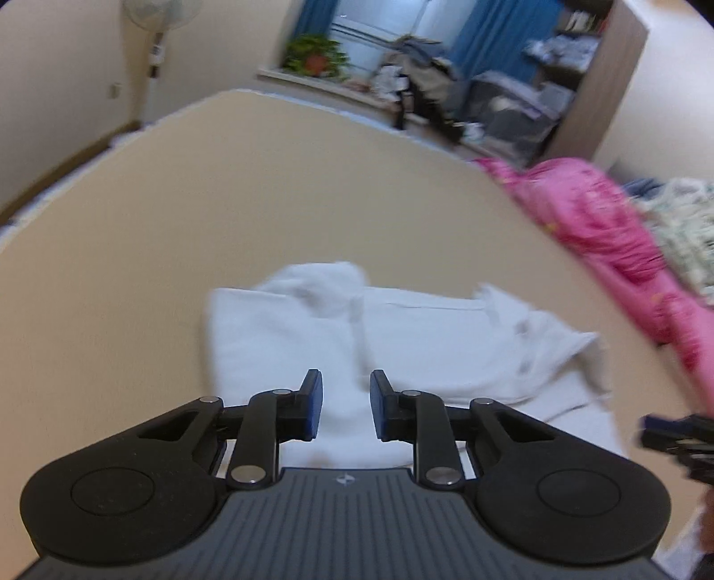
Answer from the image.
point x=465, y=155 camera distance (m):
1.83
point x=612, y=147 distance from viewpoint (m):
1.62
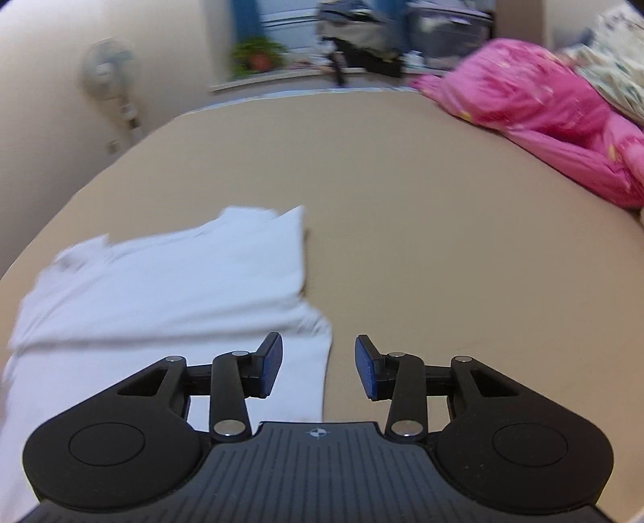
point x=269, y=311 camera distance (m):
0.31
point x=302, y=96 distance from viewpoint (m):
1.18
